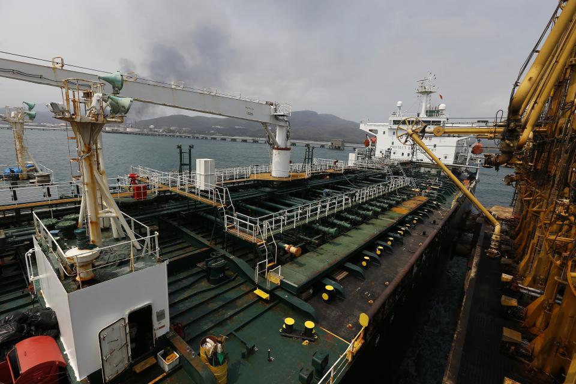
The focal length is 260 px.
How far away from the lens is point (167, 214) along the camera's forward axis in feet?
52.7

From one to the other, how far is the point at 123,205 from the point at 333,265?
12119 millimetres

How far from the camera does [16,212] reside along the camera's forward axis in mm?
13094

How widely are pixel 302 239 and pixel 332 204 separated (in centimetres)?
532

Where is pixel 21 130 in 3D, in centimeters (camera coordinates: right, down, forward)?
(-2467, -569, 2434)

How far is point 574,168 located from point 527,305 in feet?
23.5

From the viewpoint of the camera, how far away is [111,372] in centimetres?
720

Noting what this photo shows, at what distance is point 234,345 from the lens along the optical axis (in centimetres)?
919

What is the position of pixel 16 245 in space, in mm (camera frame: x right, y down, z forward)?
(-11402, 2230, 11055)

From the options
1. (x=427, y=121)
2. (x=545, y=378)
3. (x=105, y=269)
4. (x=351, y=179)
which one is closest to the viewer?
(x=105, y=269)

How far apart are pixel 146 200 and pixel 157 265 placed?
28.4 ft

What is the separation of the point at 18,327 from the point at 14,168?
26380 millimetres

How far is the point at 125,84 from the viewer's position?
13469 mm

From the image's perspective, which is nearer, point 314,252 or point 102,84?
point 102,84

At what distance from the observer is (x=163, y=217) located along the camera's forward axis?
16938mm

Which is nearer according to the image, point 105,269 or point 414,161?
point 105,269

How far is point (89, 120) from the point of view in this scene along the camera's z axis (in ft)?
25.3

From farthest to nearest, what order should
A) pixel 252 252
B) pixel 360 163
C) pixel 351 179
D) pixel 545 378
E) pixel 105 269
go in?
1. pixel 360 163
2. pixel 351 179
3. pixel 252 252
4. pixel 545 378
5. pixel 105 269

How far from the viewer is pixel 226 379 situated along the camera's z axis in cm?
782

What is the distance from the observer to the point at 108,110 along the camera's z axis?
8.27m

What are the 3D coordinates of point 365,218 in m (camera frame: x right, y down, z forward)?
(6.29, 2.11, 21.30)

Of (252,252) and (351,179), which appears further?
(351,179)

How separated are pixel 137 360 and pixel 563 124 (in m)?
21.0
